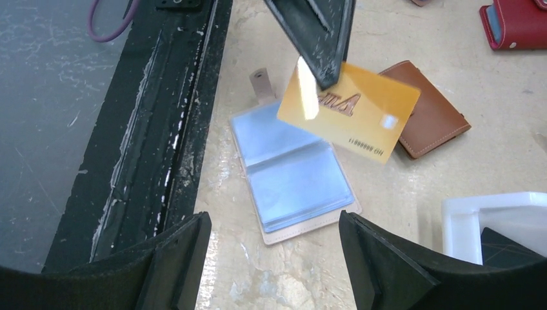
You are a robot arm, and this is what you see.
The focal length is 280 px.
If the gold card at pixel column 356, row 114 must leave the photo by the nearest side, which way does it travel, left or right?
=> Right.
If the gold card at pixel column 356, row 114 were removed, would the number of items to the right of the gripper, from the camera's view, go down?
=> Yes.
